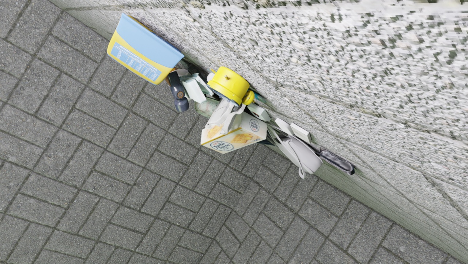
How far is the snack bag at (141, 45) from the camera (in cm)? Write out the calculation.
Endpoints: (114, 31), (170, 71)
Physical size ≈ 16.5 cm
Size in the image = √((170 − 114)² + (71 − 31)²) = 69 px
Focal length ≈ 340 px
Depth = focal length × physical size ÷ size in the image = 340 × 16.5 ÷ 69 = 81.3 cm
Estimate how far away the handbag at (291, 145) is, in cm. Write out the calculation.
Endpoints: (276, 119), (316, 170)
Physical size ≈ 22.1 cm
Size in the image = √((316 − 276)² + (170 − 119)²) = 65 px
Depth = focal length × physical size ÷ size in the image = 340 × 22.1 ÷ 65 = 115.6 cm
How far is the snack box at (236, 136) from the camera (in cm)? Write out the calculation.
Endpoints: (201, 144), (265, 122)
Physical size ≈ 21.5 cm
Size in the image = √((265 − 201)² + (144 − 122)²) = 68 px
Depth = focal length × physical size ÷ size in the image = 340 × 21.5 ÷ 68 = 107.5 cm
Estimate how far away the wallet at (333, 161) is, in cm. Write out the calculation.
Endpoints: (317, 151), (354, 173)
Physical size ≈ 12.4 cm
Size in the image = √((354 − 317)² + (173 − 151)²) = 43 px
Depth = focal length × physical size ÷ size in the image = 340 × 12.4 ÷ 43 = 98.0 cm
